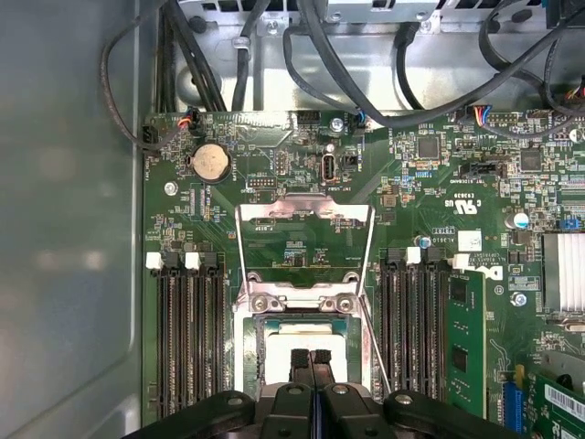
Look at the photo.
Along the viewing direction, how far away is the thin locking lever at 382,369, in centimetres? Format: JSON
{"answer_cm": 19.7}
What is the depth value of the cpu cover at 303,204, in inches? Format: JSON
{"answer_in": 8.0}
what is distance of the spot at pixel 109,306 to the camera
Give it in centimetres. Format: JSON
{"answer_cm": 17.4}
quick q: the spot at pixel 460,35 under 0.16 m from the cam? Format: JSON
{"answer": false}
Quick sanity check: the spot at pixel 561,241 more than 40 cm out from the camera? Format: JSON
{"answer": false}
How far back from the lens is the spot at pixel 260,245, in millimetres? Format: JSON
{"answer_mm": 204}
